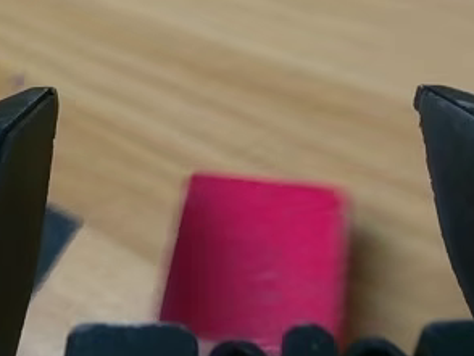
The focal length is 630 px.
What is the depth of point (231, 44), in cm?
22.5
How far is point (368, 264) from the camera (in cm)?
17.0
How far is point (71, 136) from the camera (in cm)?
22.0
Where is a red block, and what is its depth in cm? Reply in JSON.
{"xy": [260, 258], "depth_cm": 13.6}
